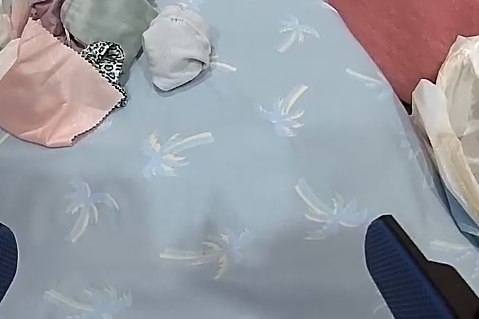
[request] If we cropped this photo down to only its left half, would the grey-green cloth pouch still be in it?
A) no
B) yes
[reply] B
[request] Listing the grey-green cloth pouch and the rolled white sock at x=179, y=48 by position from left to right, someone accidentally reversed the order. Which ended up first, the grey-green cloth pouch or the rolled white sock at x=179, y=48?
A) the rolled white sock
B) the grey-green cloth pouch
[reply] A
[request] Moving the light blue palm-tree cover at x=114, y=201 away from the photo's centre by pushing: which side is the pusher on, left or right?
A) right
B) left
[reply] A
